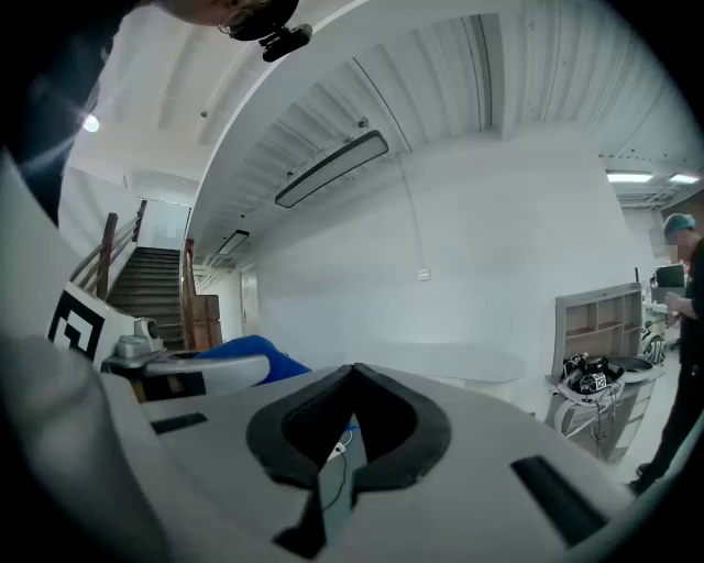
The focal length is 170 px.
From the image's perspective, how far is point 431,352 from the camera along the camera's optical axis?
4.080 ft

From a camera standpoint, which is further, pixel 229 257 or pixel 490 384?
pixel 229 257

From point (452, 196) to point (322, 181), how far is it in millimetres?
1090

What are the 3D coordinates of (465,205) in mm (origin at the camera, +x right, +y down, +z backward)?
(892, -630, -1110)

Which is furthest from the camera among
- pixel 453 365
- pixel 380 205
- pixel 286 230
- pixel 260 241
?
pixel 260 241

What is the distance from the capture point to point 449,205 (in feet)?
3.876

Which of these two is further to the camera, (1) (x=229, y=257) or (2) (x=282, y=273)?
(1) (x=229, y=257)

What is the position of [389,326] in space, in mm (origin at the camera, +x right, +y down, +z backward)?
(321, 385, -1455)

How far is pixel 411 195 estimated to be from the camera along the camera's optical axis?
4.439ft

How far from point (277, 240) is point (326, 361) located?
1968mm

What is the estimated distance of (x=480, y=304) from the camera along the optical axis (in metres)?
1.061

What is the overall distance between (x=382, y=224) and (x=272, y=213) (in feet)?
5.612

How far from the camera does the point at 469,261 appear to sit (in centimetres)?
111.2

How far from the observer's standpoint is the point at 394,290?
144.2cm

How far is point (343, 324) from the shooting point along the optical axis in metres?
1.738

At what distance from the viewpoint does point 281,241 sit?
96.25 inches

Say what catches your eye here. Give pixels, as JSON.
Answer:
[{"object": "blue cloth", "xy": [249, 350]}]

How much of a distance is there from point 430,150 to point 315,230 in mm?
1558
